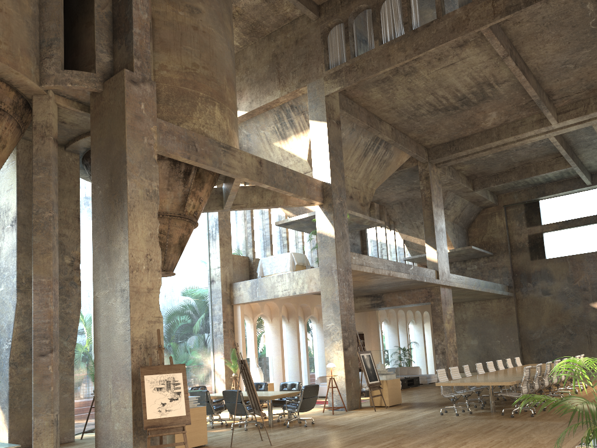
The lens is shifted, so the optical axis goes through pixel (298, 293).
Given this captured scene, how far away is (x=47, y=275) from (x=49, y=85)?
3.22 metres

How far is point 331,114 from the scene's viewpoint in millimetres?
14675

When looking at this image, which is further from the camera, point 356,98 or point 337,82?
point 356,98

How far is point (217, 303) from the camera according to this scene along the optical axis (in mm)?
16851

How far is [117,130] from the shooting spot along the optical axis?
8588mm

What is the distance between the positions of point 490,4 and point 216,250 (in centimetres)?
1029

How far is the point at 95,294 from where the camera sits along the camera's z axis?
8.73 meters

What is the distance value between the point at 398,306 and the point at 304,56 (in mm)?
10447

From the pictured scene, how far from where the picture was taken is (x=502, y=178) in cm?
2384

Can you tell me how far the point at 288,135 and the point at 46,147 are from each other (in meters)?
9.09

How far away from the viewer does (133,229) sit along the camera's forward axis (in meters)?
8.31

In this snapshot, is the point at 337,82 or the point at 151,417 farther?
the point at 337,82

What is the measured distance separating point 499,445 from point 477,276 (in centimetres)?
2159

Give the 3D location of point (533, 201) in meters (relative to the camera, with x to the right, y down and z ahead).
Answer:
(12.14, -4.73, 26.43)

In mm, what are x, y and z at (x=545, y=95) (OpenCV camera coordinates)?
(7902, -6317, 16359)

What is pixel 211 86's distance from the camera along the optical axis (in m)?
11.5

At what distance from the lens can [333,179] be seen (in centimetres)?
1434

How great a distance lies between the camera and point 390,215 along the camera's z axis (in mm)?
26629

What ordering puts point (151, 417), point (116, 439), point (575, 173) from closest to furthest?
point (151, 417), point (116, 439), point (575, 173)

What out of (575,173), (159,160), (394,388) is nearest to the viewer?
(159,160)

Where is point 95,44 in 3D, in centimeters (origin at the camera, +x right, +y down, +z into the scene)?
(-355, -435, 896)

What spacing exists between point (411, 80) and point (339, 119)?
2.48 meters
